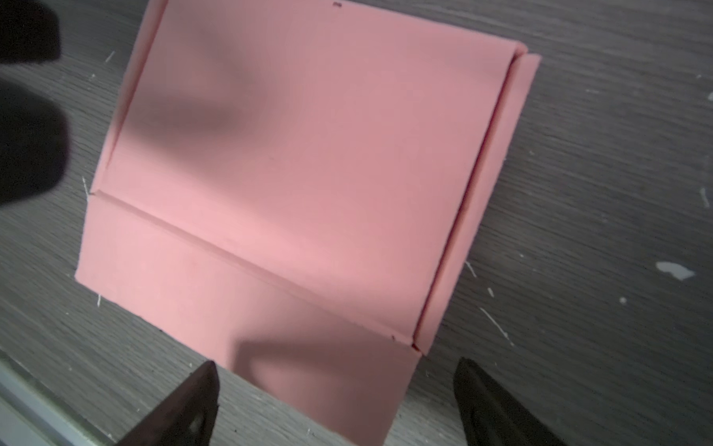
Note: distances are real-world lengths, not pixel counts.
Point <202, 270> and point <635, 189> are 17.8cm apart.
The distance from the camera to point <635, 189> is 11.8cm.
Looking through the camera, point <202, 270> is about 9.5cm away.
Going straight from point <70, 437> to point <192, 435> covers 17.3cm.
